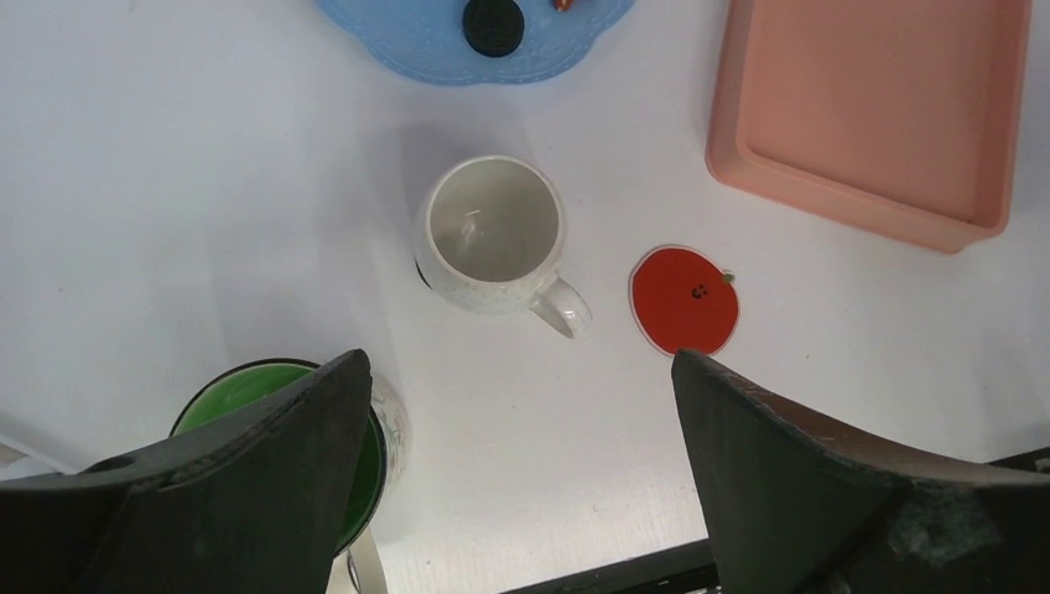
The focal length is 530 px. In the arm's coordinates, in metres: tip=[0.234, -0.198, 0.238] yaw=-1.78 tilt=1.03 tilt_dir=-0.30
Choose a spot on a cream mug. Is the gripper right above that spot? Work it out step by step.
Cream mug: at (489, 236)
Spot straight below the gripper: (478, 369)
Gap right in the image ≈ 0.008 m
Gap up in the image ≈ 0.094 m
Image right, in the arm's axes = (cos(yaw), sin(yaw)) = (cos(-1.78), sin(-1.78)) = (-0.208, -0.978)
Image up, in the arm's axes = (-sin(yaw), cos(yaw)) = (0.978, -0.208)
Move = gap right × image right + gap up × image up = 0.008 × (-0.208, -0.978) + 0.094 × (0.978, -0.208) = (0.090, -0.027) m
Goal = tip + move = (0.234, -0.198) + (0.090, -0.027) = (0.324, -0.225) m
Length of the move = √(0.090² + (-0.027)²) = 0.094 m
Lined up (within 0.02 m)? 0.094 ≥ 0.02, so no
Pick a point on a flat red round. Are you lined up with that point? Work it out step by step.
Flat red round: at (684, 298)
Spot straight below the gripper: (478, 369)
Gap right in the image ≈ 0.154 m
Gap up in the image ≈ 0.051 m
Image right, in the arm's axes = (cos(yaw), sin(yaw)) = (cos(-1.78), sin(-1.78)) = (-0.208, -0.978)
Image up, in the arm's axes = (-sin(yaw), cos(yaw)) = (0.978, -0.208)
Move = gap right × image right + gap up × image up = 0.154 × (-0.208, -0.978) + 0.051 × (0.978, -0.208) = (0.018, -0.161) m
Goal = tip + move = (0.234, -0.198) + (0.018, -0.161) = (0.252, -0.359) m
Length of the move = √(0.018² + (-0.161)²) = 0.162 m
Lined up (within 0.02 m)? 0.162 ≥ 0.02, so no
